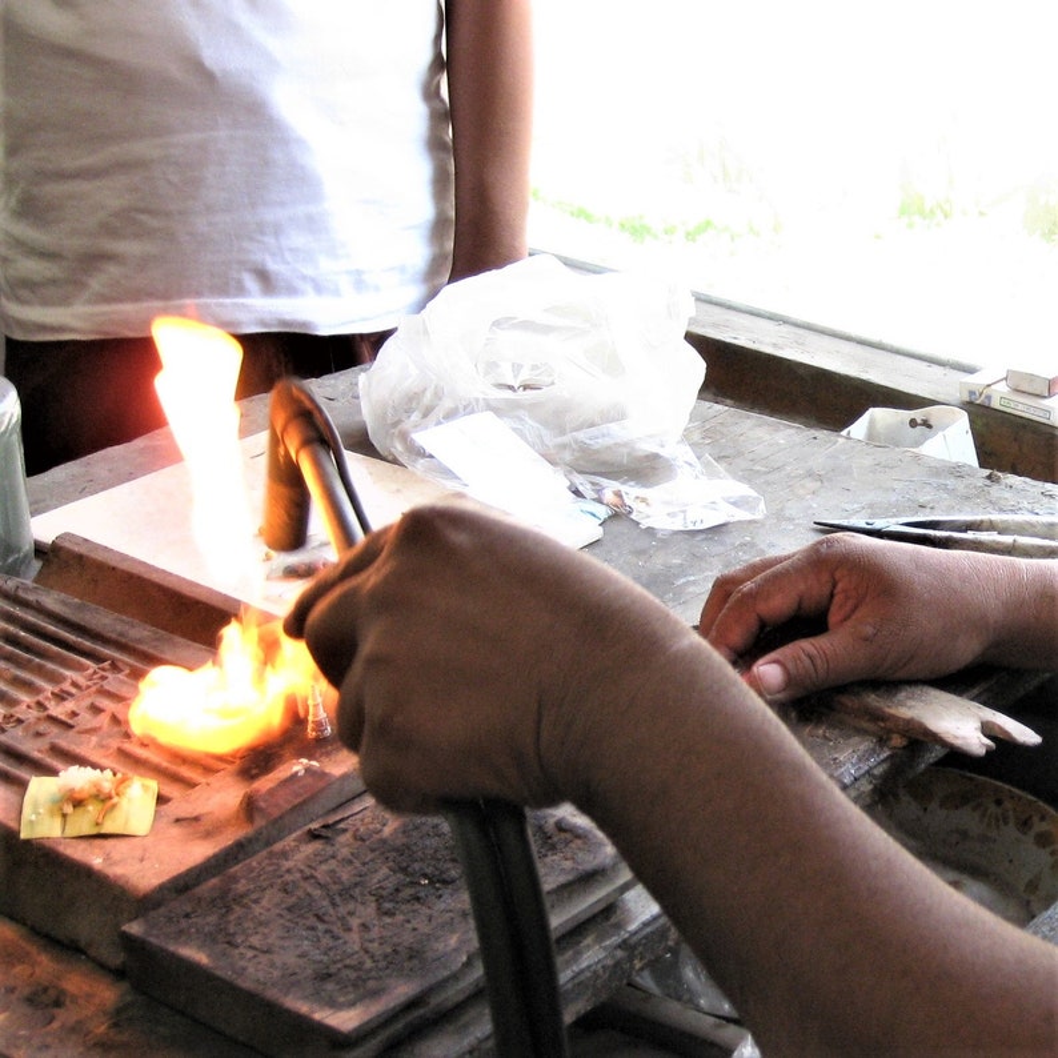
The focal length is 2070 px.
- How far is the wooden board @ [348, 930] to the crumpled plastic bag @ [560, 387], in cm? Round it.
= 49
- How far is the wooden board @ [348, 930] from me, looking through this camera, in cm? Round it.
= 75
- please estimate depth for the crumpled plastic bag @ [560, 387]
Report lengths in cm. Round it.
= 117
